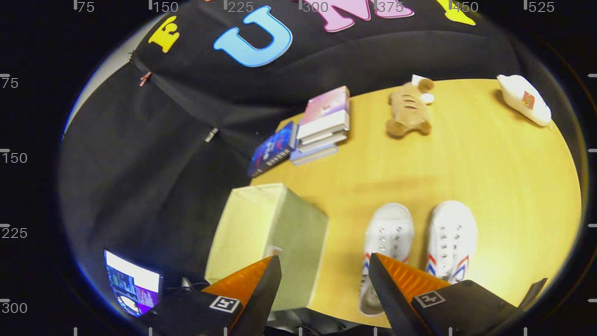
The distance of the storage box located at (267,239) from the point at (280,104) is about 84.4 cm.
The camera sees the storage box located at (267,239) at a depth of 26.7 cm.
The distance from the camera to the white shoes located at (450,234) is 18.5 cm.
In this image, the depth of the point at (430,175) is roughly 31.0 cm.
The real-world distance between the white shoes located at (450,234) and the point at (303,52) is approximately 80.8 cm.
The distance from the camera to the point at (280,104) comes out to 92.9 cm.
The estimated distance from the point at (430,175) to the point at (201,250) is 116.2 cm.
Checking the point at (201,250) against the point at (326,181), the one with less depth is the point at (326,181).
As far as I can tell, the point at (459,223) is 18.3 cm from the camera.
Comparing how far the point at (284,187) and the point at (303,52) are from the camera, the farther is the point at (303,52).
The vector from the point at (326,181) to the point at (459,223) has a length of 36.3 cm.
